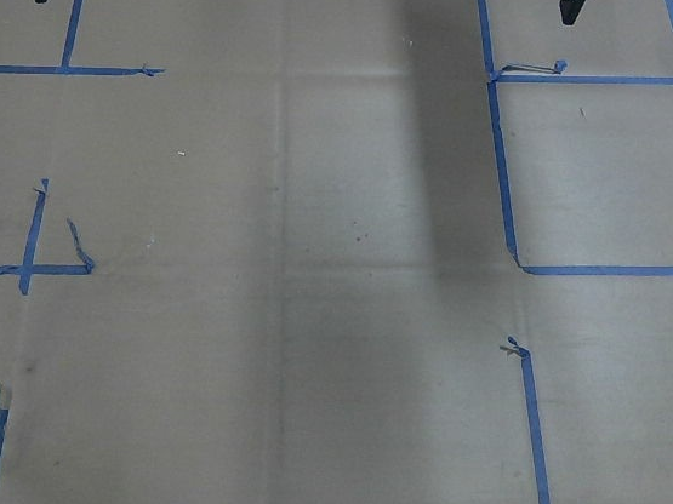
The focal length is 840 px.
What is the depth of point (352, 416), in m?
0.787
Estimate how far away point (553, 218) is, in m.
0.901
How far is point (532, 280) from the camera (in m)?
0.861
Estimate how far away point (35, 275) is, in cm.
83.7
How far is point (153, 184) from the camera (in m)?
0.898
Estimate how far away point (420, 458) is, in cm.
76.9
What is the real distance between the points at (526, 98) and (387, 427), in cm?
40.7
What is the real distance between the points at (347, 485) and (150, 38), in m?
0.541
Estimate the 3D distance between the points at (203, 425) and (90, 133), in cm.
34.1
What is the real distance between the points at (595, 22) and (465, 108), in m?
0.215
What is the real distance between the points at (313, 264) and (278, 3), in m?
0.341
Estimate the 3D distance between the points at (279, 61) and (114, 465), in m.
0.464
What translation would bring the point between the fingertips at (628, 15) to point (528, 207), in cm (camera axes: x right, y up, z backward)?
-1.3, -16.3, -28.3
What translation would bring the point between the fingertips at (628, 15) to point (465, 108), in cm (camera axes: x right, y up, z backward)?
-7.3, -5.4, -33.9
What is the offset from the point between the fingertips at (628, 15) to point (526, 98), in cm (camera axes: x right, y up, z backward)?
0.1, -4.2, -35.6
